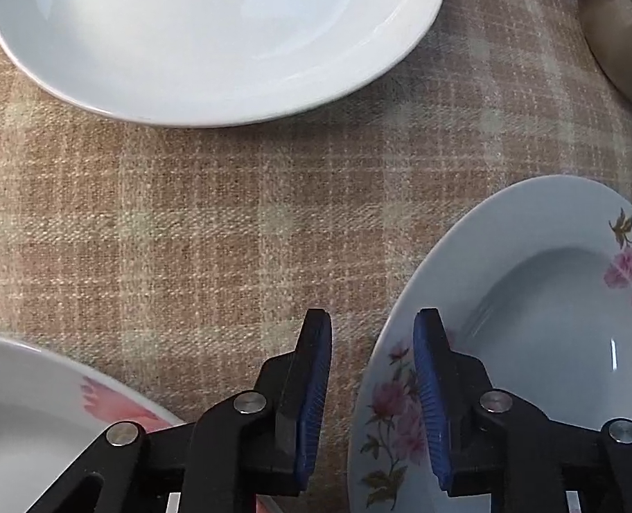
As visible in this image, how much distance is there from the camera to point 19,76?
0.116m

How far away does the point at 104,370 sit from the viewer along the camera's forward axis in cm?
12.5

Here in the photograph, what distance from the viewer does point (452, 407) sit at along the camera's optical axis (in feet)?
0.257

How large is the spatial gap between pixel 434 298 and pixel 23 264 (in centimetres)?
13.6

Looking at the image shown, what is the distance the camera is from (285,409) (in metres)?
0.080

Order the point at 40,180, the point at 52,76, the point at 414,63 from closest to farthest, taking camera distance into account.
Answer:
1. the point at 52,76
2. the point at 40,180
3. the point at 414,63

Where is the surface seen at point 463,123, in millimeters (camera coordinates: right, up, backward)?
(60, 55, -163)

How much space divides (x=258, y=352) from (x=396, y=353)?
0.150 ft

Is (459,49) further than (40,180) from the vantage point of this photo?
Yes

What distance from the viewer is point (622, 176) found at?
189mm

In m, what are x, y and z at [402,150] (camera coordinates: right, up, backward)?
(0.032, 0.040, -0.155)

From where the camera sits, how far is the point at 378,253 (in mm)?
152

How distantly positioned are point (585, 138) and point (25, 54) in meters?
0.242

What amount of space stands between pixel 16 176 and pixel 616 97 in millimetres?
297

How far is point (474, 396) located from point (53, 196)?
0.441ft

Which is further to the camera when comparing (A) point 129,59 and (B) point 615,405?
(B) point 615,405

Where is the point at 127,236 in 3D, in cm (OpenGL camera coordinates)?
(-6.1, 0.5, -12.9)

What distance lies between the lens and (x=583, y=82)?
18.6 centimetres

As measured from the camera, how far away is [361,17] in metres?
0.142

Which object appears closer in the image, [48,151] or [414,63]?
[48,151]

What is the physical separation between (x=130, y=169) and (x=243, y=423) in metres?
0.091

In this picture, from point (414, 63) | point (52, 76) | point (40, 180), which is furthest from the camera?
point (414, 63)

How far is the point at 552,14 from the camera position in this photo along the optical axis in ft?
0.609
